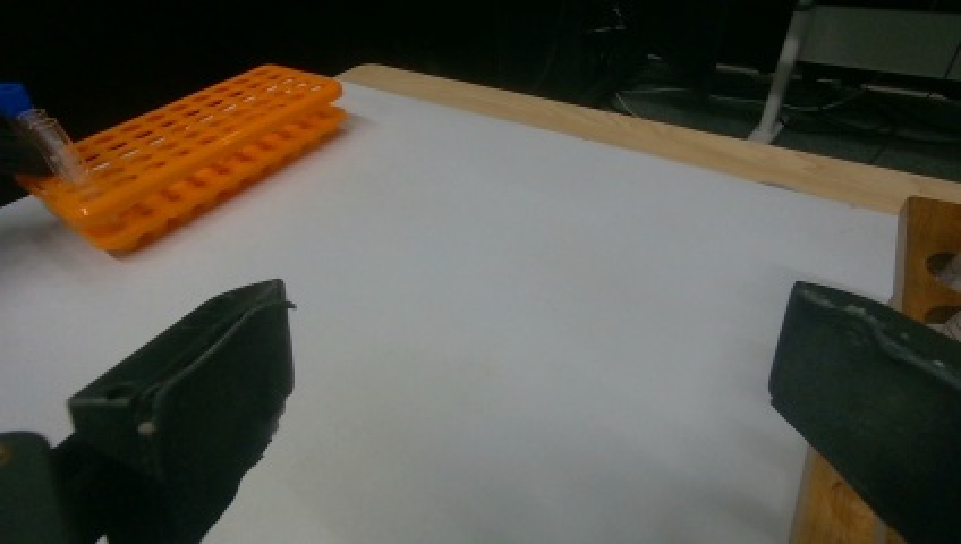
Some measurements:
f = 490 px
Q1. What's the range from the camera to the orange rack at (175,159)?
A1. 37.4 cm

